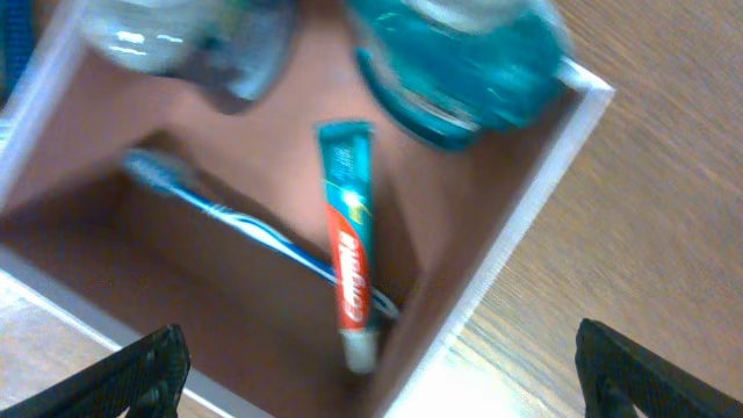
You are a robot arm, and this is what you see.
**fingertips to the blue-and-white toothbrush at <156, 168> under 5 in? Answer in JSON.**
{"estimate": false}

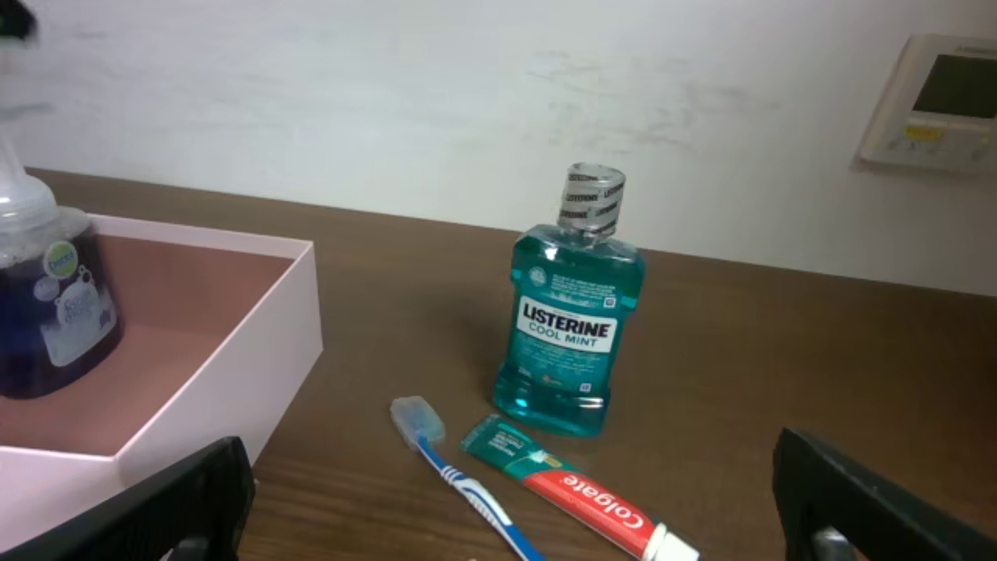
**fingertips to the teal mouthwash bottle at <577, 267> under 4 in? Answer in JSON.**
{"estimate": false}

